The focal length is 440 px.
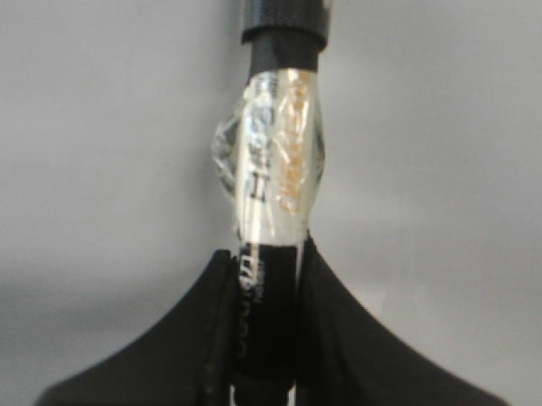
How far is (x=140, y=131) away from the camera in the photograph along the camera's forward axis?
5.05 inches

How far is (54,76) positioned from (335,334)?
0.325 feet

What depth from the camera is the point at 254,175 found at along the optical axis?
10.4 centimetres

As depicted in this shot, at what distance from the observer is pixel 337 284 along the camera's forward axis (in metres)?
0.10

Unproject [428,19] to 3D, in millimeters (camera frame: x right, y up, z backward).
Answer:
(47, 55, -132)

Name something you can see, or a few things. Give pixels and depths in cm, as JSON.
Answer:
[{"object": "black marker", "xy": [272, 167], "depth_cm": 10.3}]

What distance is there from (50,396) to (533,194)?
162 mm

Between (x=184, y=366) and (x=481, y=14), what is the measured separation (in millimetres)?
130

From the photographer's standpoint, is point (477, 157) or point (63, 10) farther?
point (477, 157)

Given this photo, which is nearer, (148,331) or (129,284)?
(148,331)

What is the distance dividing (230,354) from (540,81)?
12.9cm

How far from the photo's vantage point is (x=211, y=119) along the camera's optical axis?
13.4 cm

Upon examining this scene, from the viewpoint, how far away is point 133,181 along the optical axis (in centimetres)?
13.5

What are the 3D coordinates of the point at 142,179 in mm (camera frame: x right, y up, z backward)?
(-39, 7, -136)

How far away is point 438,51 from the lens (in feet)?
0.45

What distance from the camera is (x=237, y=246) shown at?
0.16 m

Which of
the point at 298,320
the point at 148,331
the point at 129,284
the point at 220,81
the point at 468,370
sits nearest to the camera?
the point at 148,331

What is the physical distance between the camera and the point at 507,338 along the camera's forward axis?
0.614 ft
